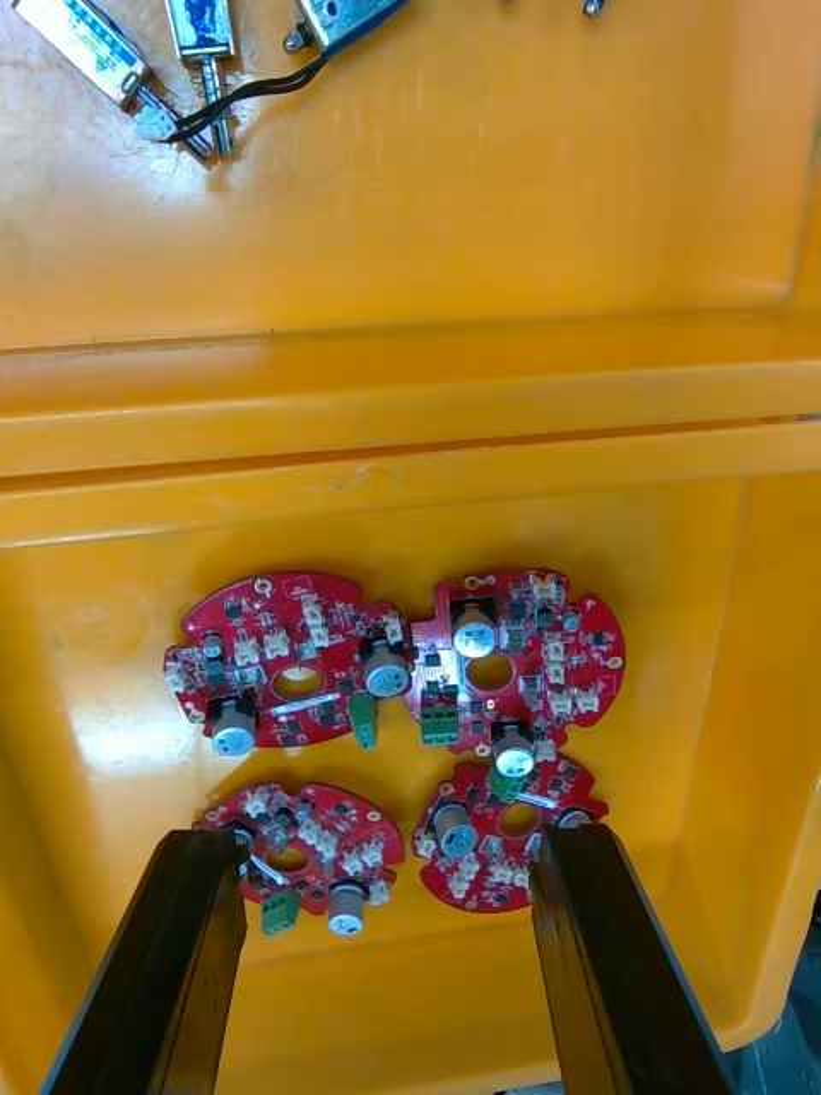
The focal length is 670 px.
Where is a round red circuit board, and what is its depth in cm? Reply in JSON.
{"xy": [257, 640], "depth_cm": 24.3}
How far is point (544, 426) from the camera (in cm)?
17.1
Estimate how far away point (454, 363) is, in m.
0.18
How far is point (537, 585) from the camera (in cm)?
25.2
